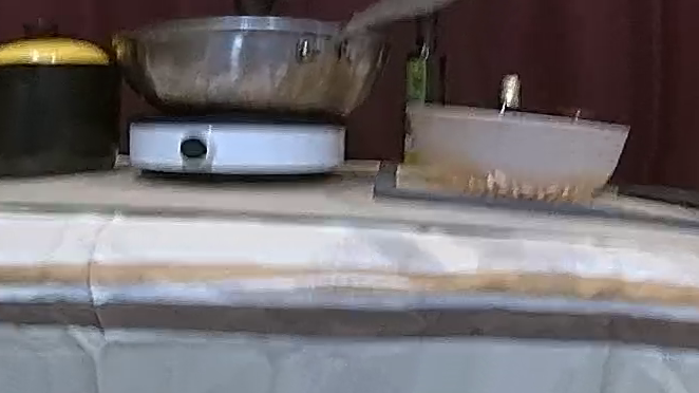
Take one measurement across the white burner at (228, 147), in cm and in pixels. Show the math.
Real span ≈ 23.1 cm
Opposite edges: (130, 146), (343, 149)
Span in pixels = √((343 − 130)² + (149 − 146)²) = 213 px
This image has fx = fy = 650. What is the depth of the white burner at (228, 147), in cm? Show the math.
Distance = focal length × real span / span in pixels = 650 × 23.1 / 213 = 70.5 cm
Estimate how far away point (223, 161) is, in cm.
62.7
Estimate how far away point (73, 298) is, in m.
0.553
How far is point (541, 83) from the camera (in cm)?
92.0
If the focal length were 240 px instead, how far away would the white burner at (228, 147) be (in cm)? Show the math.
Distance = focal length × real span / span in pixels = 240 × 23.1 / 213 = 26.0 cm
